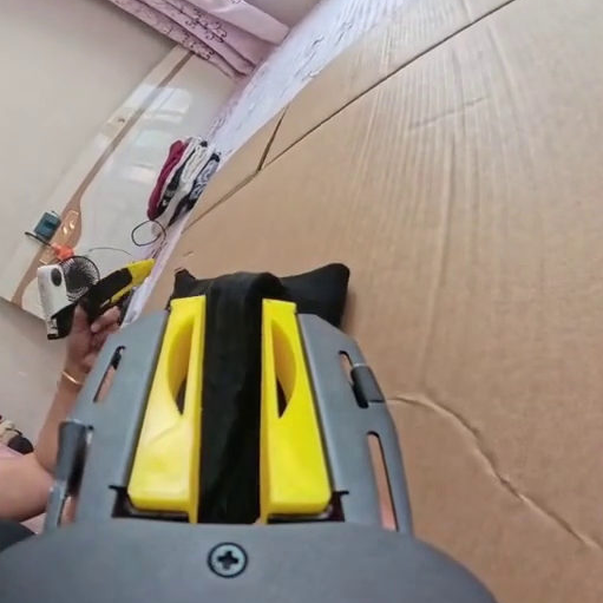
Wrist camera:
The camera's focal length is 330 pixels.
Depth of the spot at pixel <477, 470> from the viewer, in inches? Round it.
Roughly 9 in.
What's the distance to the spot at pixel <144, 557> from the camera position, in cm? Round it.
Roughly 8 cm.
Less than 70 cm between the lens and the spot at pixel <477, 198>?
Yep.
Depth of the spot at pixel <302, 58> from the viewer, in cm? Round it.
Roughly 175 cm.
